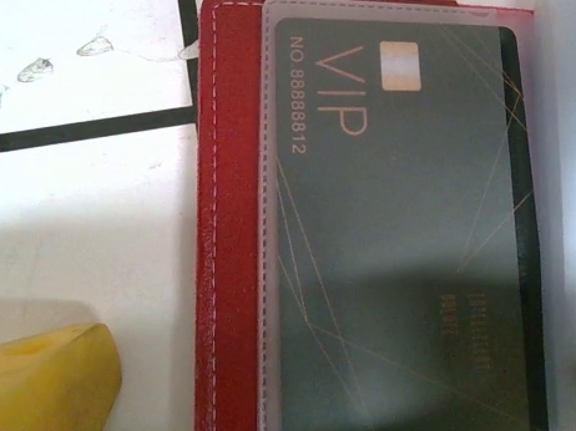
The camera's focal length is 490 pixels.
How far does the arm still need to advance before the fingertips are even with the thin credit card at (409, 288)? Roughly 0.7 cm.
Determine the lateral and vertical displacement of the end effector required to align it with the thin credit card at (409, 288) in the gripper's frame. 1.2 cm to the right and 0.9 cm up, then it's aligned.
